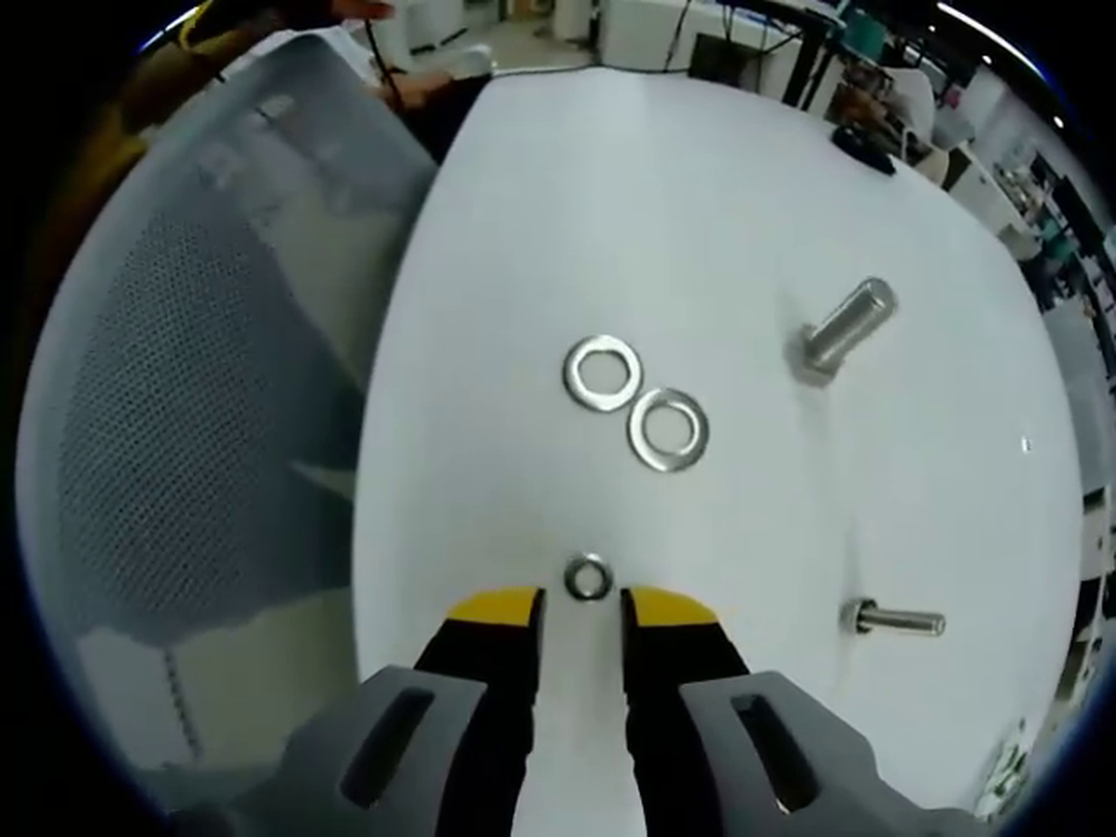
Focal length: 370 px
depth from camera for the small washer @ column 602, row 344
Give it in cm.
16.1 cm.

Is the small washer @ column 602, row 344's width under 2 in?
Yes.

